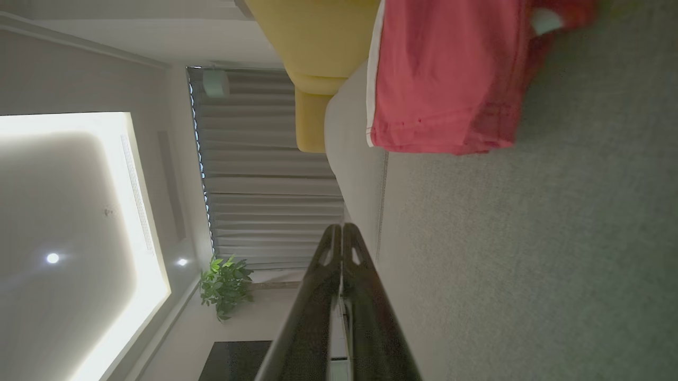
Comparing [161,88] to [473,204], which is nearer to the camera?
[473,204]

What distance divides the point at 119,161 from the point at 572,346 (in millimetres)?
3378

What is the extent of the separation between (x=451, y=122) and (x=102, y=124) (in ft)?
10.43

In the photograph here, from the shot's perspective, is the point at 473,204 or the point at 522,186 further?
the point at 473,204

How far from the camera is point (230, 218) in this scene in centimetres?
388.5

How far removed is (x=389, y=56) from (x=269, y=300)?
3688 mm

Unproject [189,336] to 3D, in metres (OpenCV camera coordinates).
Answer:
(-1.701, 1.416, 2.909)

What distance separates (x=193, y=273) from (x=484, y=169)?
4452mm

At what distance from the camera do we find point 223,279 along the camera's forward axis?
334.0 cm

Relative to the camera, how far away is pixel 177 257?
3468mm

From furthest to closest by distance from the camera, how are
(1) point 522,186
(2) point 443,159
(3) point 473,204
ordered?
(2) point 443,159 → (3) point 473,204 → (1) point 522,186

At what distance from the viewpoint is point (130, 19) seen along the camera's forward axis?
1.45m

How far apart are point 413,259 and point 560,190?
0.550 feet

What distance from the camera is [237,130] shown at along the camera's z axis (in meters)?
3.50

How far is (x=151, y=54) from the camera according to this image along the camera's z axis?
8.084ft

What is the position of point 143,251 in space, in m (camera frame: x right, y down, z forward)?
(-2.202, 0.448, 2.887)

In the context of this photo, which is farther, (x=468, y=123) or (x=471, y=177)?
(x=471, y=177)

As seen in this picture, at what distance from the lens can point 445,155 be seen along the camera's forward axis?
0.22m

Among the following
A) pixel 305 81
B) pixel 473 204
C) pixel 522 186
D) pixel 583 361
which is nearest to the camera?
pixel 583 361

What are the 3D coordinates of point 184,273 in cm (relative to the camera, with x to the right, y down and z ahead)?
(-217.6, 87.6, 361.6)

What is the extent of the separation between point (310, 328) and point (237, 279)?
3.73m

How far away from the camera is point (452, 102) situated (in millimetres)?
138

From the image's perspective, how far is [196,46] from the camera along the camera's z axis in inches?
84.54
